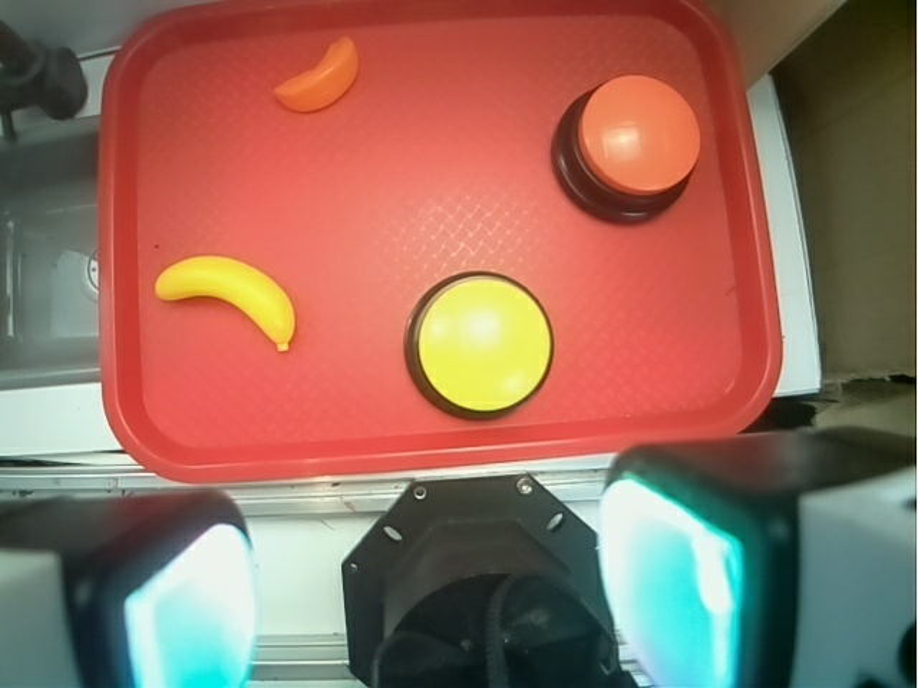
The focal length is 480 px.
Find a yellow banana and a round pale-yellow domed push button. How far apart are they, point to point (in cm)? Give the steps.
Yellow banana: pixel (230, 295), depth ≈ 27.4 cm
Round pale-yellow domed push button: pixel (479, 340), depth ≈ 26.1 cm
Offset in the image plane ≈ 14.7 cm
Depth offset = 27.4 − 26.1 = 1.3 cm
Straight-line distance = √(offset in the image plane² + depth offset²) = √(14.7² + 1.3²) = 14.8 cm
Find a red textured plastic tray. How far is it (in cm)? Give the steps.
Position in the image: (432, 188)
Opposite edges: (100, 248), (763, 211)
Apparent size = √((763 − 100)² + (248 − 211)²) = 664 px
True size ≈ 41.1 cm
Depth = focal length × true size / apparent size = 480 × 41.1 / 664 = 29.7 cm
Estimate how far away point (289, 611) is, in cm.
28.7
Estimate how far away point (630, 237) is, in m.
0.297
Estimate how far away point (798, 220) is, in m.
0.310
